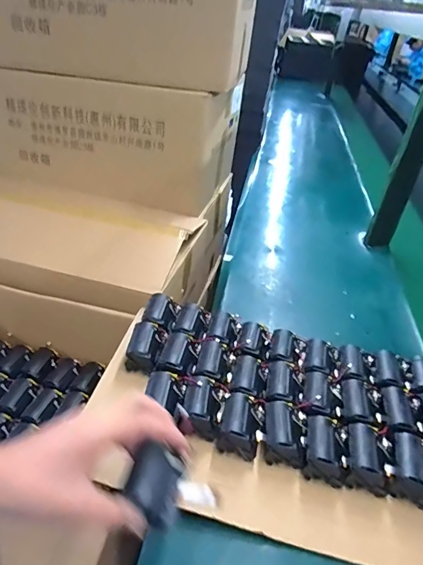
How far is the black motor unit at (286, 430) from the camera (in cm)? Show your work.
Opposite edges: (283, 401), (283, 463)
Actual size ≈ 7.5 cm
Size in pixels = 463 − 401 = 62 px
Focal length ≈ 430 px
Depth = focal length × actual size / size in pixels = 430 × 7.5 / 62 = 52.0 cm
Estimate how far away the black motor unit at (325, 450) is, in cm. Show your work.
Opposite edges: (328, 418), (322, 480)
Actual size ≈ 7.4 cm
Size in pixels = √((328 − 322)² + (480 − 418)²) = 62 px
Depth = focal length × actual size / size in pixels = 430 × 7.4 / 62 = 51.3 cm
